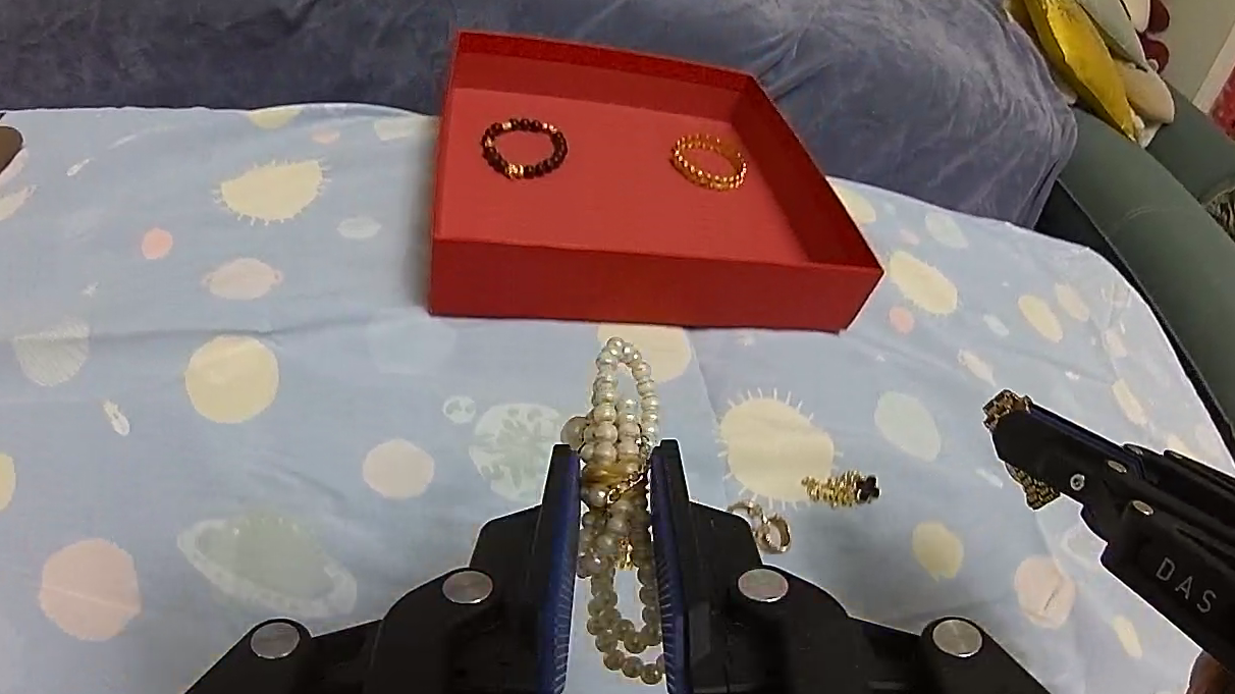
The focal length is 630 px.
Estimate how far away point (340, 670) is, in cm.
6.2
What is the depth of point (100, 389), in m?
0.208
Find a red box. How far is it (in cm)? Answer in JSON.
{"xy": [597, 225], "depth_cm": 37.5}
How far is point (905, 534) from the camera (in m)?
0.278
